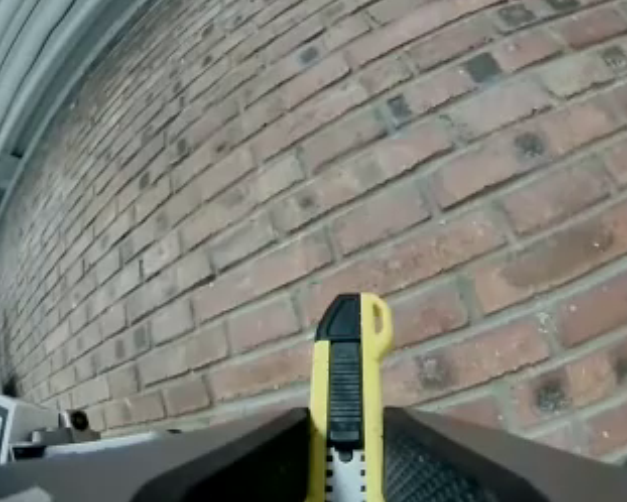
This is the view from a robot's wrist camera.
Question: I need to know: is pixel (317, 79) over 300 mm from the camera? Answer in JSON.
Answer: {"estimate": true}

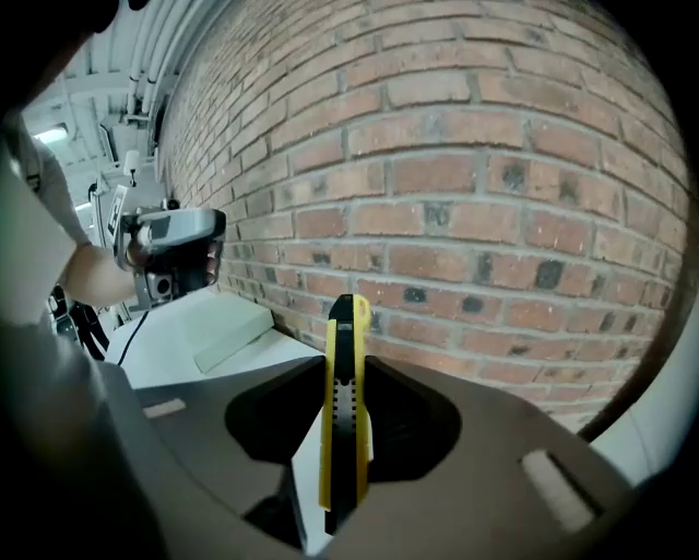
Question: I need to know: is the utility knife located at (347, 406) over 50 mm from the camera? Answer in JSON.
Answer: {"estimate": true}

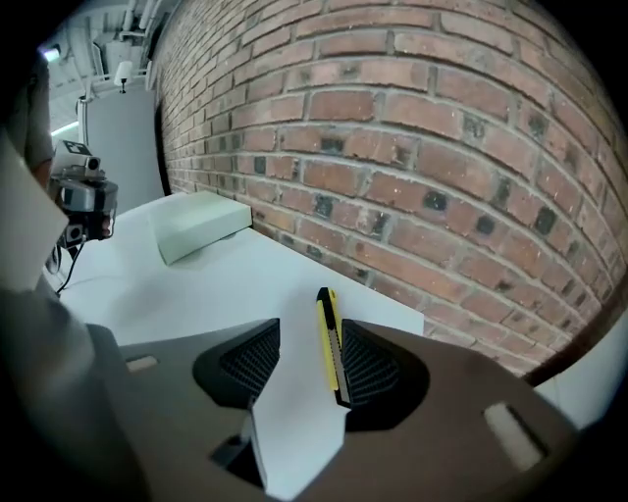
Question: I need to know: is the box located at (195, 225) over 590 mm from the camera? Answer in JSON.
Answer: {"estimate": false}

